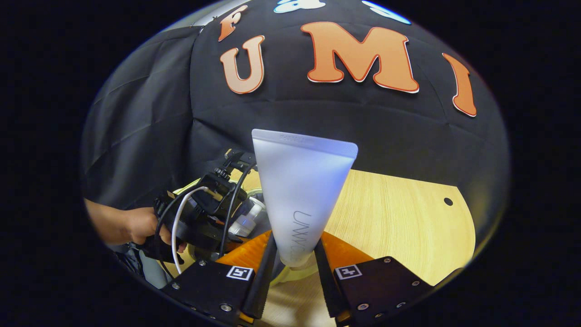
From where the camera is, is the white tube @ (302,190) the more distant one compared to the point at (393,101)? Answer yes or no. No
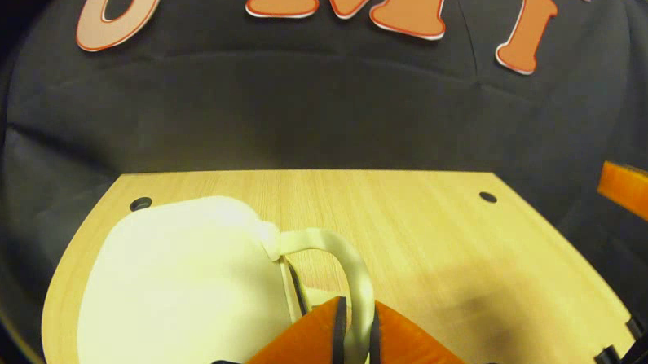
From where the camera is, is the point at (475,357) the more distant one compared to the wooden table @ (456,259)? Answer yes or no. No
